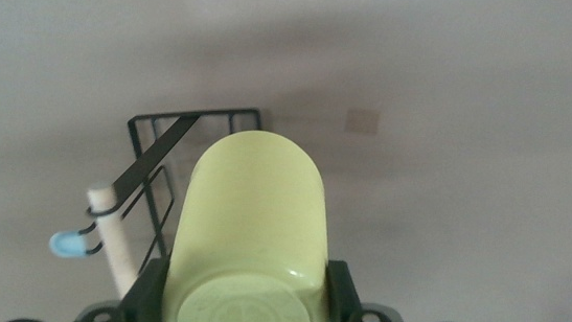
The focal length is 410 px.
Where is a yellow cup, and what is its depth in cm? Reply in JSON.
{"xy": [246, 311], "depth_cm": 13.0}
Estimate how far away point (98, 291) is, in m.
0.50
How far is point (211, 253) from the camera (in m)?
0.13
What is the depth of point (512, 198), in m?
0.39
